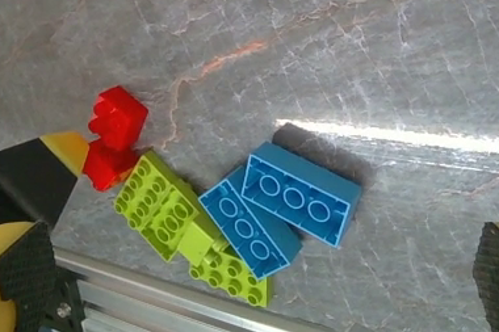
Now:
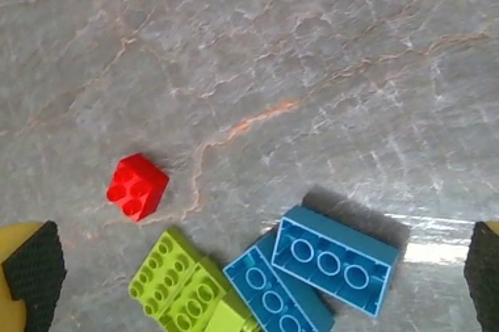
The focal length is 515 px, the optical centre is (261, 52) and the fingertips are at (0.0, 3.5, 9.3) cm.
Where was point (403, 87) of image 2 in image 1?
[370, 32]
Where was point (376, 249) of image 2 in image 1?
[338, 187]
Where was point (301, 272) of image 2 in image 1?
[268, 204]
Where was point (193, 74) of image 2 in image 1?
[165, 10]
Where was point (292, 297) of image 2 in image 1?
[260, 225]
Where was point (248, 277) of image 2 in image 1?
[221, 206]
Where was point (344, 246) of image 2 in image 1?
[308, 184]
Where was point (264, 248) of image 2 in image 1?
[234, 182]
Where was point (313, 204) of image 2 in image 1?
[282, 141]
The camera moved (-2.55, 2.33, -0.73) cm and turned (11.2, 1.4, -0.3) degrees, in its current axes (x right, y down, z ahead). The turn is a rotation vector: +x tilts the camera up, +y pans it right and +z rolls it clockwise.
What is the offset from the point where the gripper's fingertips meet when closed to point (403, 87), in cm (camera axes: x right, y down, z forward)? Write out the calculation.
Same point in image 1: (370, 32)
Lens distortion: small
Corrected for the turn = (370, 32) rotated by (-11.2, -1.4, 0.3) degrees = (358, 134)
Parallax in y = 134 - 87 = 47 px
Pixels from centre = 134 - 52 = 82 px
Depth = (focal length · move down - pixels from centre · move ahead) / parallax = (515 · 2.33 - 82 · (-0.73)) / 47 = (1199.95 - (-59.86)) / 47 = 1259.81 / 47 = 26.8 cm
Right of the camera = (x - centre x) · depth / focal length = (403 - 261) · 26.8 / 515 = 7.4 cm
Down from the camera = (y - centre y) · depth / focal length = (87 - 52) · 26.8 / 515 = 1.8 cm
From the fingertips = (right, down, depth) - fingertips = (7.4, 1.8, 26.8) - (0.0, 3.5, 9.3) = (7.4, -1.7, 17.5) cm
If I closed now, would that point be between the fingertips? no
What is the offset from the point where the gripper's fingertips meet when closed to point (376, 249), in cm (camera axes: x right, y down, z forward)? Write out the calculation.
Same point in image 1: (338, 187)
Lens distortion: small
Corrected for the turn = (338, 187) rotated by (-11.2, -1.4, 0.3) degrees = (329, 302)
Parallax in y = 302 - 249 = 53 px
Pixels from centre = 302 - 52 = 250 px
Depth = (focal length · move down - pixels from centre · move ahead) / parallax = (515 · 2.33 - 250 · (-0.73)) / 53 = (1199.95 - (-182.5)) / 53 = 1382.45 / 53 = 26.1 cm
Right of the camera ≈ 5.8 cm
Down from the camera ≈ 10.1 cm
From the fingertips = (right, down, depth) - fingertips = (5.8, 10.1, 26.1) - (0.0, 3.5, 9.3) = (5.8, 6.6, 16.8) cm
If I closed now, would that point be between the fingertips? no
